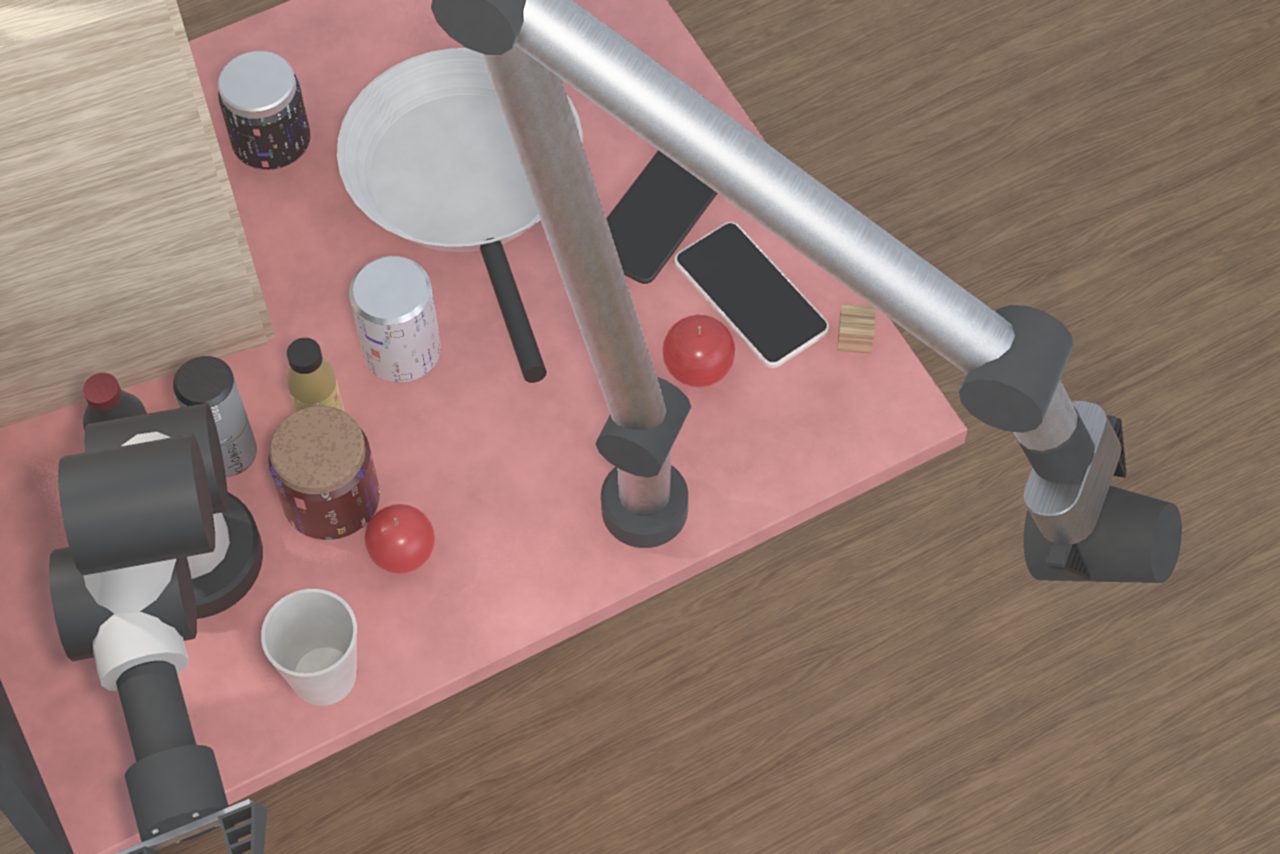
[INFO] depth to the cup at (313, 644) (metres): 1.90
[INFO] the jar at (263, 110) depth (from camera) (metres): 2.08
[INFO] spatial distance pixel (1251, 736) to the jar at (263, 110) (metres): 1.57
